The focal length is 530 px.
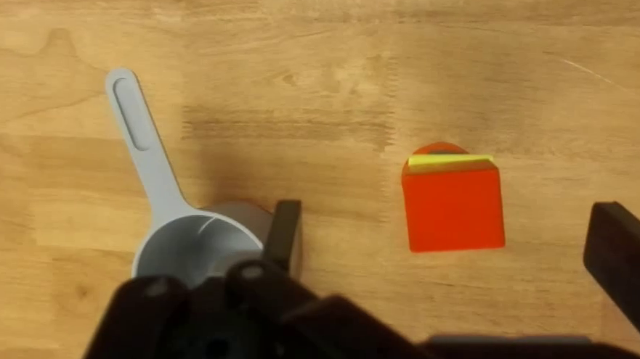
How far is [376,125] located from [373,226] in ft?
0.208

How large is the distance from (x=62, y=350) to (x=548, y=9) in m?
0.396

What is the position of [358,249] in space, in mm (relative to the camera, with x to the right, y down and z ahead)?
(25, 45, 338)

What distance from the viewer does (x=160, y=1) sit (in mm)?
336

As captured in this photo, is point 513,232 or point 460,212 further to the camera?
point 513,232

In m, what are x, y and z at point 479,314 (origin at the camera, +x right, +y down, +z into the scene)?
(0.099, 0.084, 0.330)

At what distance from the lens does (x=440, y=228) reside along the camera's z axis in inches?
7.23

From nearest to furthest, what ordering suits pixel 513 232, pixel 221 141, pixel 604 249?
1. pixel 604 249
2. pixel 513 232
3. pixel 221 141

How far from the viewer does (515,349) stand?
9.4 centimetres

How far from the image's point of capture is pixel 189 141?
0.348 meters

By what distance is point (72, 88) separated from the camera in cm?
35.8

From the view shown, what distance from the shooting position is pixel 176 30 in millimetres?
337

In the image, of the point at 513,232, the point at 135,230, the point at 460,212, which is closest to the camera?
the point at 460,212

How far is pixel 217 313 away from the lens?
0.370ft

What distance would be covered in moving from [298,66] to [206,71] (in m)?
0.060

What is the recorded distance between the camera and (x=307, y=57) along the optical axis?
32.4 cm

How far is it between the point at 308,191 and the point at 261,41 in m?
0.097

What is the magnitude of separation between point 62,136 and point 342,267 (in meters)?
0.208

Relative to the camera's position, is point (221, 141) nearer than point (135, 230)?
Yes

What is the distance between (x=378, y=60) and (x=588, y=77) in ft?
0.394

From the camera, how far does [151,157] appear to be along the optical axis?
292 millimetres

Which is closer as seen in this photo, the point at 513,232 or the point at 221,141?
the point at 513,232

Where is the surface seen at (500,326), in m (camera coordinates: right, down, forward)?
(0.112, 0.091, 0.329)
